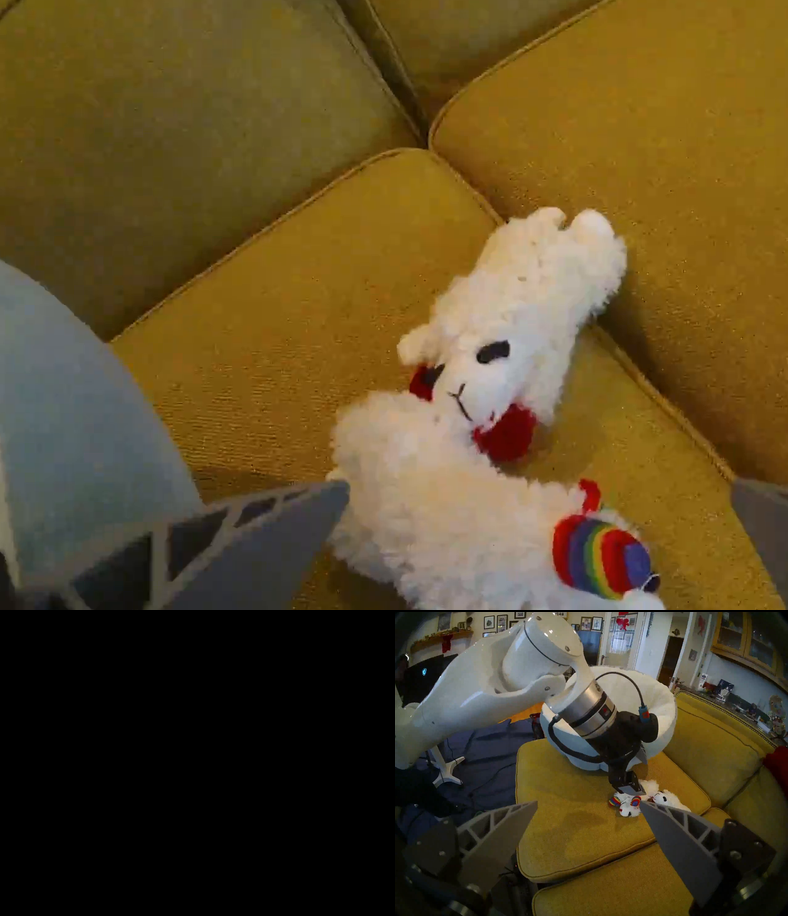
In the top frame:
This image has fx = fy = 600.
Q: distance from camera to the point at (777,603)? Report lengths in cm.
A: 21.4cm
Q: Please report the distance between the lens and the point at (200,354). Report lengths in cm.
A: 42.0cm
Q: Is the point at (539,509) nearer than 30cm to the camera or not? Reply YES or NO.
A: YES
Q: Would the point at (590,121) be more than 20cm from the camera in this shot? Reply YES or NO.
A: YES
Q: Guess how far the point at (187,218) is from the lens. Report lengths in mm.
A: 501mm
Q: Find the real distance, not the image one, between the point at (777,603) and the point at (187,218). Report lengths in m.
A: 0.474m
